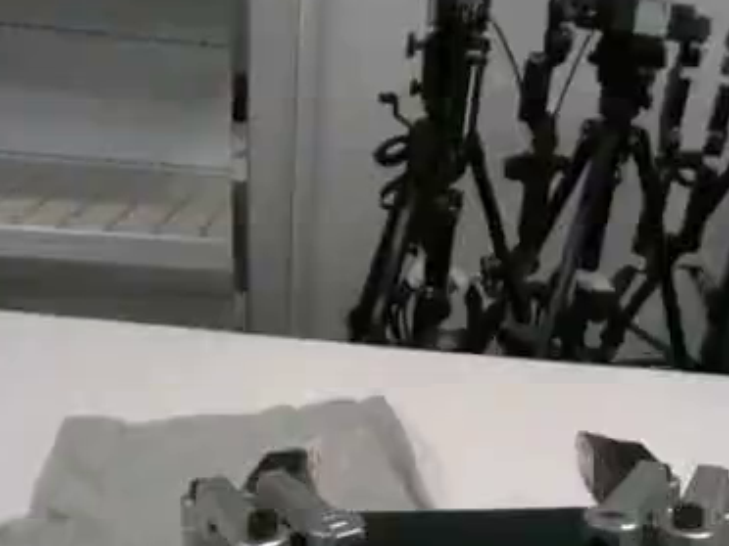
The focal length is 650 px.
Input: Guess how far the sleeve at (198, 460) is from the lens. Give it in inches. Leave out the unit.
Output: 13.0
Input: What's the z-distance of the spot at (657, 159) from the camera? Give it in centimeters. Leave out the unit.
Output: 103.8
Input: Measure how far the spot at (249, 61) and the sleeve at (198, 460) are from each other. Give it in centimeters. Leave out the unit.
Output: 46.8
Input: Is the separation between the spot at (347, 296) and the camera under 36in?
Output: no
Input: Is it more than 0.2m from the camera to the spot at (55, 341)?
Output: yes
